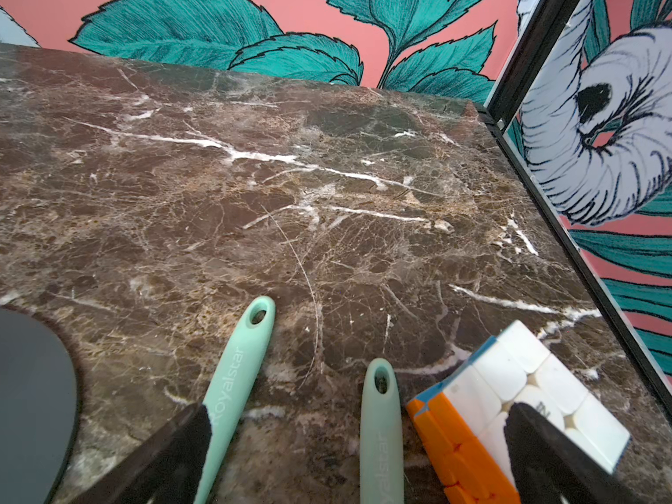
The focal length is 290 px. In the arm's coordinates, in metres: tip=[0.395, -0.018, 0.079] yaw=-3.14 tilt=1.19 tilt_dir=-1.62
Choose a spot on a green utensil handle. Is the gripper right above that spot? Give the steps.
Green utensil handle: pixel (380, 428)
Going straight down, the gripper lands at: (338, 453)
Error right in the picture: about 0.020 m
Error up in the picture: about 0.008 m
Picture right, in the arm's axes = (cos(yaw), sin(yaw)) = (cos(-3.14), sin(-3.14)) = (-1.000, -0.002)
Picture up, in the arm's axes = (-sin(yaw), cos(yaw)) = (0.002, -1.000)
Move = error right * picture right + error up * picture up = 0.020 * (-1.000, -0.002) + 0.008 * (0.002, -1.000) = (-0.020, -0.008) m
Goal = tip + move = (0.395, -0.018) + (-0.020, -0.008) = (0.375, -0.026) m
Distance to move = sqrt((-0.020)^2 + (-0.008)^2) = 0.022 m
Lined up (within 0.02 m)? 0.022 >= 0.02, so no
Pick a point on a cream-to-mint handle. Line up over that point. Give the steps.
Cream-to-mint handle: pixel (243, 353)
Going straight down, the gripper lands at: (338, 453)
Error right in the picture: about -0.052 m
Error up in the picture: about 0.037 m
Picture right, in the arm's axes = (cos(yaw), sin(yaw)) = (cos(-3.14), sin(-3.14)) = (-1.000, -0.002)
Picture up, in the arm's axes = (-sin(yaw), cos(yaw)) = (0.002, -1.000)
Move = error right * picture right + error up * picture up = -0.052 * (-1.000, -0.002) + 0.037 * (0.002, -1.000) = (0.052, -0.037) m
Goal = tip + move = (0.395, -0.018) + (0.052, -0.037) = (0.447, -0.055) m
Distance to move = sqrt(0.052^2 + (-0.037)^2) = 0.064 m
Lined up already (within 0.02 m)? 0.064 >= 0.02, so no
